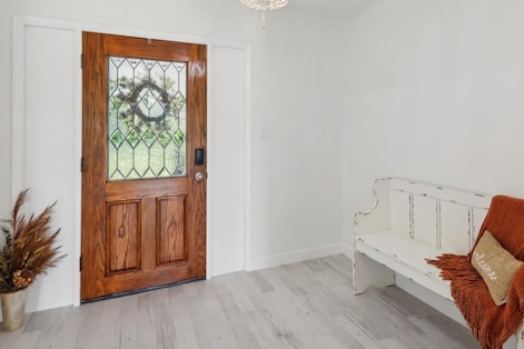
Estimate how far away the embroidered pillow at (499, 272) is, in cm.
173.1
